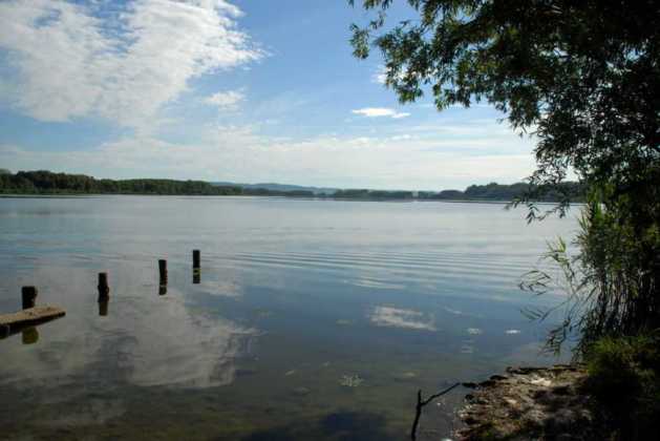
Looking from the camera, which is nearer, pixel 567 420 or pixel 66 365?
pixel 567 420

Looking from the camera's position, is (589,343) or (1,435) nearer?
(1,435)

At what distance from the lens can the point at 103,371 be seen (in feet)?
41.3

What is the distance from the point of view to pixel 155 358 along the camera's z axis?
13609 mm

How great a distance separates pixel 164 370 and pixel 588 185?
10770 millimetres

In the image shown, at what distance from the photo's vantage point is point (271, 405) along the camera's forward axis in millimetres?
10688

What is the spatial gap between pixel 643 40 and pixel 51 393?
44.5 feet

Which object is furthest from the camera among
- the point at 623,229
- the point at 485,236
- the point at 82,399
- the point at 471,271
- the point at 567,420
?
the point at 485,236

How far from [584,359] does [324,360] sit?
638 cm

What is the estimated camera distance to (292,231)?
59.7 m

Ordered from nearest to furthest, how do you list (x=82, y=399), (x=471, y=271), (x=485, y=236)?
1. (x=82, y=399)
2. (x=471, y=271)
3. (x=485, y=236)

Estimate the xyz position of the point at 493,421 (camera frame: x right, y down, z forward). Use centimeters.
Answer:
(293, 360, 912)

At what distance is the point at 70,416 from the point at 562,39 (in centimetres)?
1195

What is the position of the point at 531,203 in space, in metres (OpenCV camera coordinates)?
(4.30, -0.37, 10.87)

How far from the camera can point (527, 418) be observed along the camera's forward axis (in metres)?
8.98

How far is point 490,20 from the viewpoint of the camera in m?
10.1

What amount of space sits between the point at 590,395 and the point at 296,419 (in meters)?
5.56

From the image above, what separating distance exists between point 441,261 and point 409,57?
23.8 metres

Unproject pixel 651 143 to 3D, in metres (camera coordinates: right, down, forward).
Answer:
(5.89, -1.42, 9.35)

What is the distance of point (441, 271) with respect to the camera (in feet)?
99.7

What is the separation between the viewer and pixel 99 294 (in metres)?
21.4

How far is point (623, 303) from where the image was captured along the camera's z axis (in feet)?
45.1
